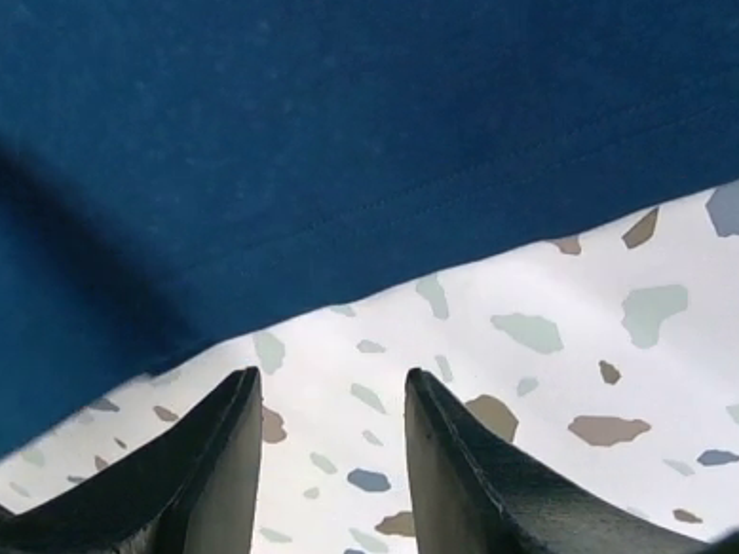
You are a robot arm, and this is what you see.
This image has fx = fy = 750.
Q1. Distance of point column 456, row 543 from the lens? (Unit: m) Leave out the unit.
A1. 0.085

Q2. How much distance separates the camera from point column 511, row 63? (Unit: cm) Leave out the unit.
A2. 17.0

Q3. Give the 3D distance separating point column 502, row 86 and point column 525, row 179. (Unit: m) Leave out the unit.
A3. 0.024

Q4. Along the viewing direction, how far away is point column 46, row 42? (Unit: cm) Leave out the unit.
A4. 19.3

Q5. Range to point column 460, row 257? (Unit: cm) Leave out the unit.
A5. 20.3

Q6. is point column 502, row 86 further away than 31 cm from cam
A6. No

